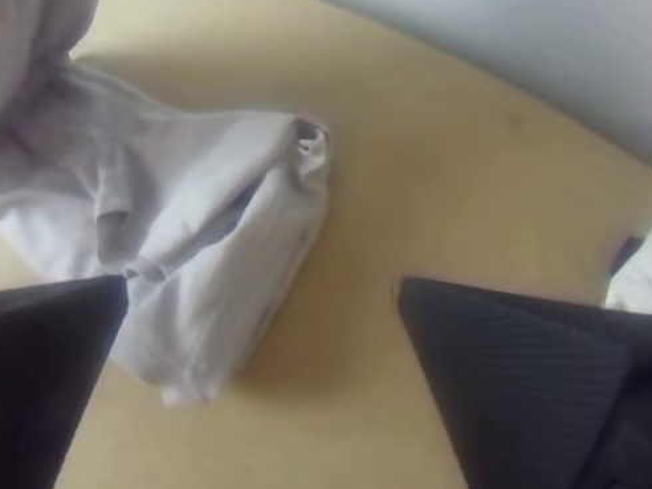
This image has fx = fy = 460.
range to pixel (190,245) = 0.27 m
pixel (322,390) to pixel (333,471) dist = 0.06 m
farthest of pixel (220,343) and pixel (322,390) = Pixel (322,390)
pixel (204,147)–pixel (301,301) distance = 0.12 m
